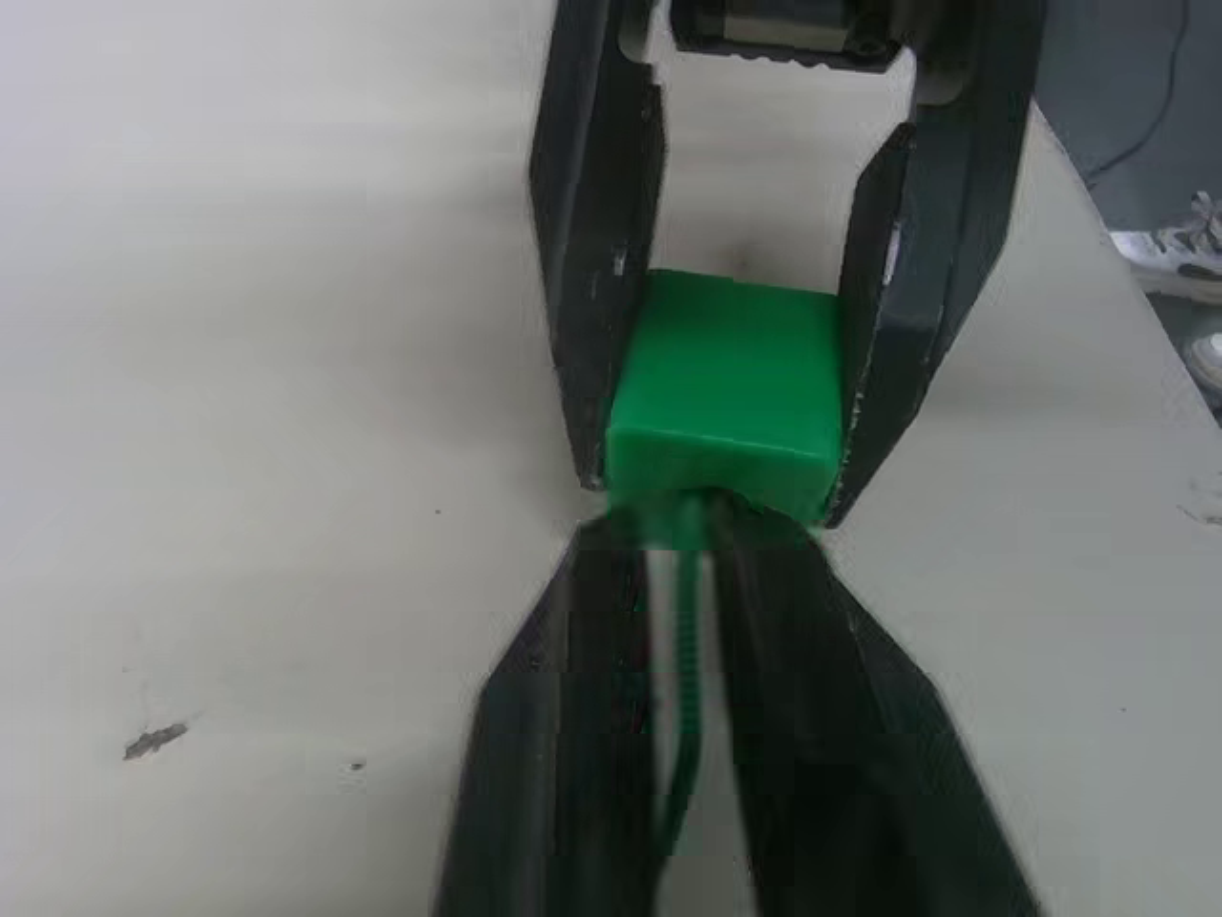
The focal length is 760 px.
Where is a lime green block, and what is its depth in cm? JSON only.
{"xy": [728, 400], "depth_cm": 8.9}
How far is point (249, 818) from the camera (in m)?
0.085
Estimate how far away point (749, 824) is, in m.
0.063
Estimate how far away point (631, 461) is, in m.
0.090
